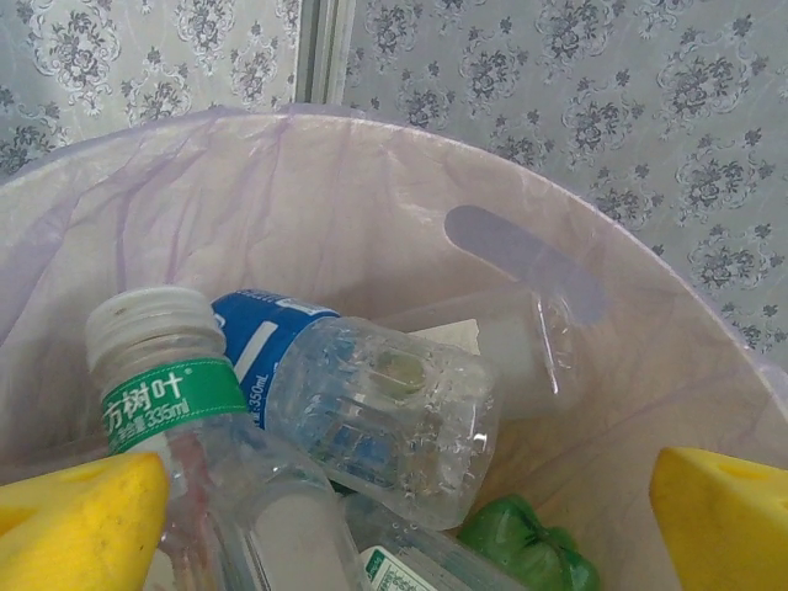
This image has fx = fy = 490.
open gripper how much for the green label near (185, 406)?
1.8cm
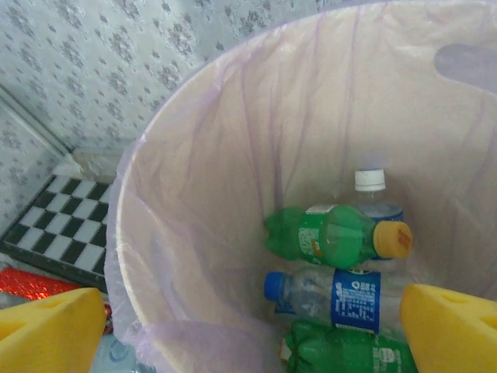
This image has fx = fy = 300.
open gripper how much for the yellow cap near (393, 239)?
3.0cm
